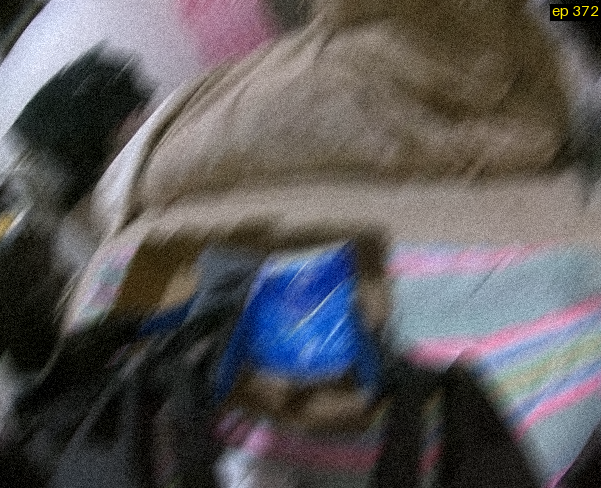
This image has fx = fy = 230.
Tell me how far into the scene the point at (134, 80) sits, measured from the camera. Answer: Close to 101.6 cm.
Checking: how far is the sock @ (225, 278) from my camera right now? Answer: That's 14.9 cm.
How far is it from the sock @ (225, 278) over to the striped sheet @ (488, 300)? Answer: roughly 21.5 cm
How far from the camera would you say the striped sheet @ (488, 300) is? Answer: About 14.5 cm.
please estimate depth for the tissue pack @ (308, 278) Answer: The depth is 12.2 cm.
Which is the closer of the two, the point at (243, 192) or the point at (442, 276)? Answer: The point at (442, 276), I think.
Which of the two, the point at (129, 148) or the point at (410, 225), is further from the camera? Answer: The farther one is the point at (129, 148).
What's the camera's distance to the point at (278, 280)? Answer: The depth is 12.8 cm.
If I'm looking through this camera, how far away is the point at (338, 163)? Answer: 30.4 cm, roughly.
